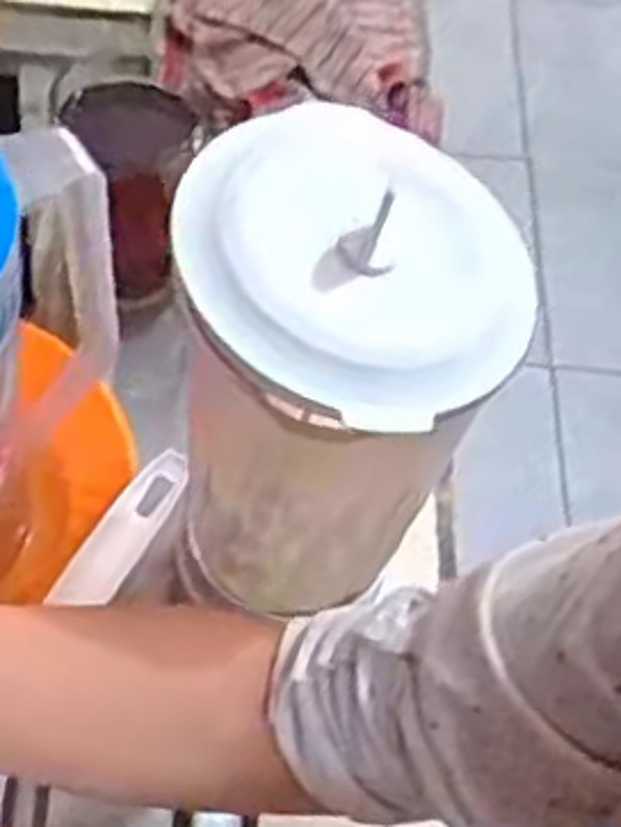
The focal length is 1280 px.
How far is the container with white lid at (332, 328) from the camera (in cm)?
47.3
